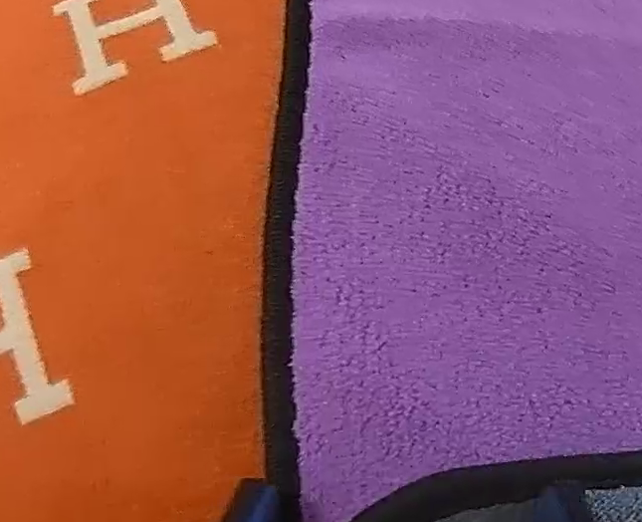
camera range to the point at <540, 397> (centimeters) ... 13.0
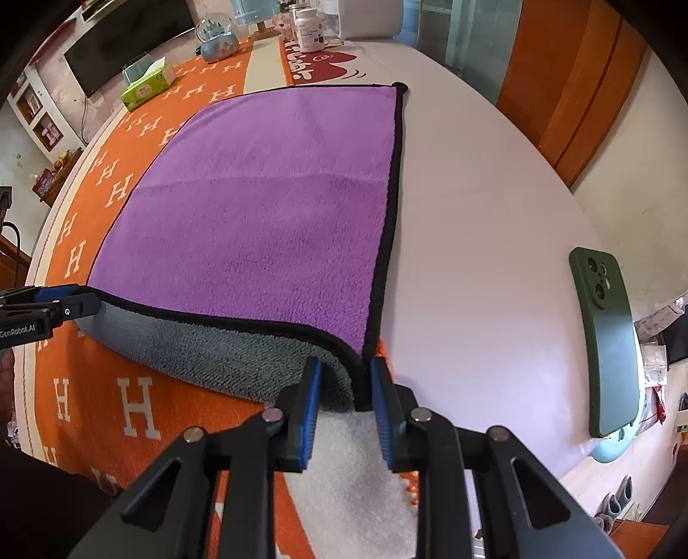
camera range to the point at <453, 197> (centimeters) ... 18.4
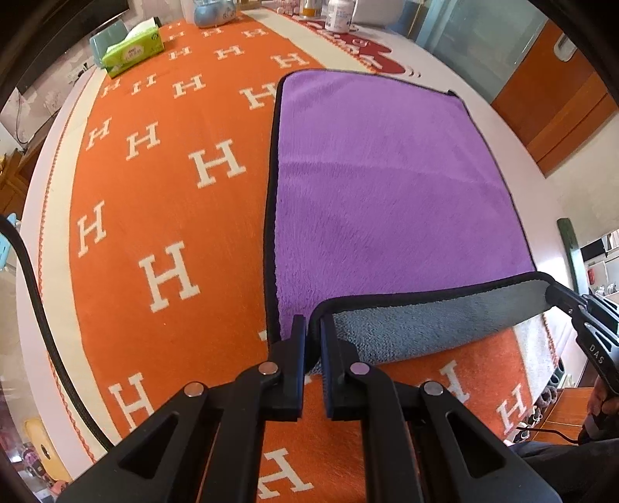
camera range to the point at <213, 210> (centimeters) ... 17.9
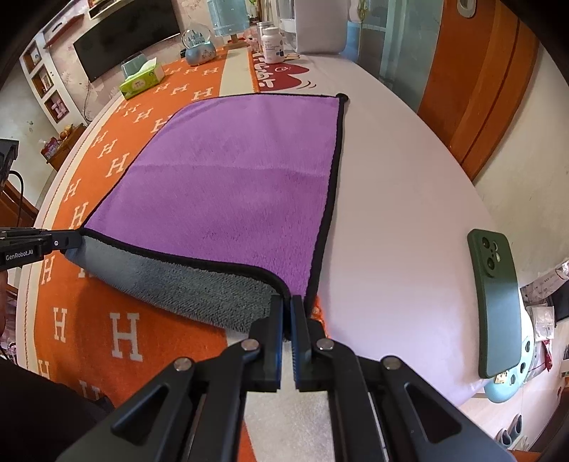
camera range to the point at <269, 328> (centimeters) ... 8.5
